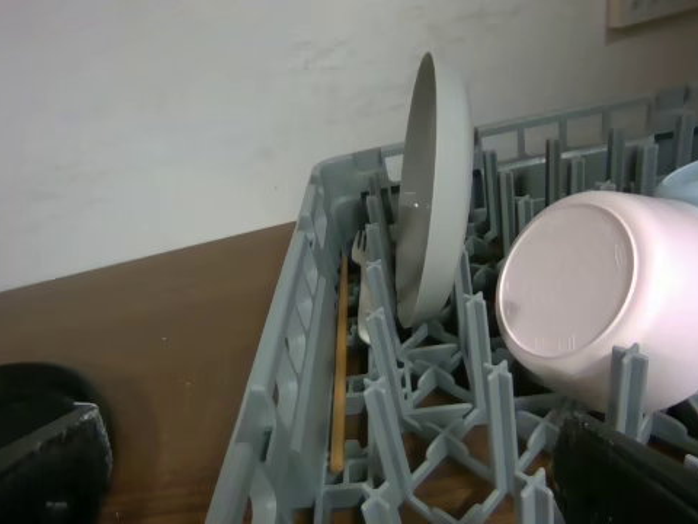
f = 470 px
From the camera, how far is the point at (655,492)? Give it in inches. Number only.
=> 2.7
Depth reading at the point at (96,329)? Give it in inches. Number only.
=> 19.8
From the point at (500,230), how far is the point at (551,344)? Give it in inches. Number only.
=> 9.0
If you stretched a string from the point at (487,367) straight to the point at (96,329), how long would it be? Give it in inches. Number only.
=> 16.8
